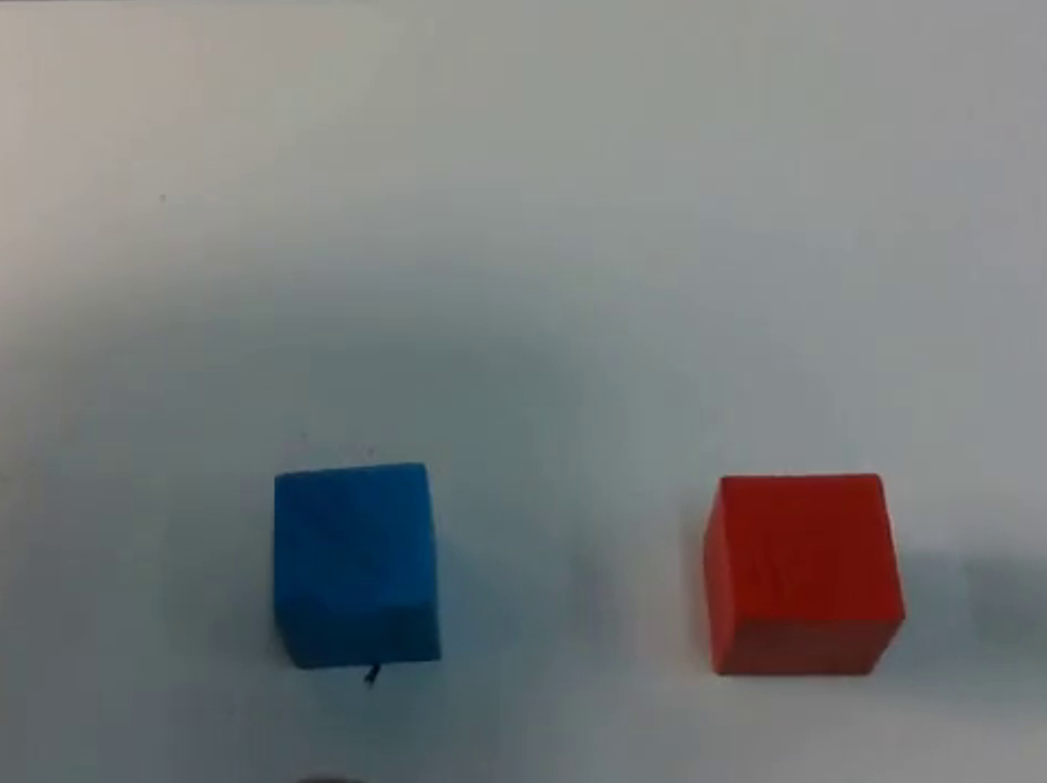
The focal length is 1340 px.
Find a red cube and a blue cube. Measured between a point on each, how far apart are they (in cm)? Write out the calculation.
Red cube: pixel (804, 571), depth ≈ 39.1 cm
Blue cube: pixel (355, 565), depth ≈ 40.4 cm
Offset in the image plane ≈ 13.1 cm
Depth offset = 40.4 − 39.1 = 1.3 cm
Straight-line distance = √(offset in the image plane² + depth offset²) = √(13.1² + 1.3²) = 13.2 cm
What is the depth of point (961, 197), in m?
0.511
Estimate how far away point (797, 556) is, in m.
0.394
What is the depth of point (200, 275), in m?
0.520
